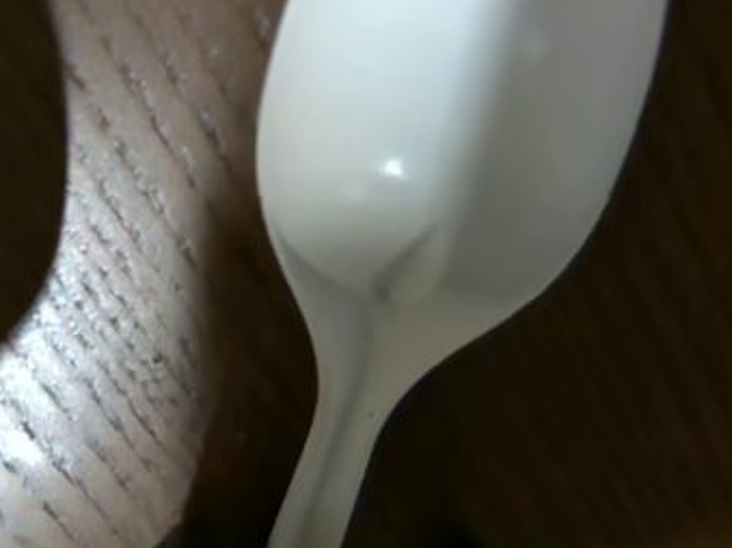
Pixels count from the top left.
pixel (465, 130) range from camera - 71 millimetres
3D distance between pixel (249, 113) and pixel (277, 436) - 39 millimetres
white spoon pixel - (454, 115)
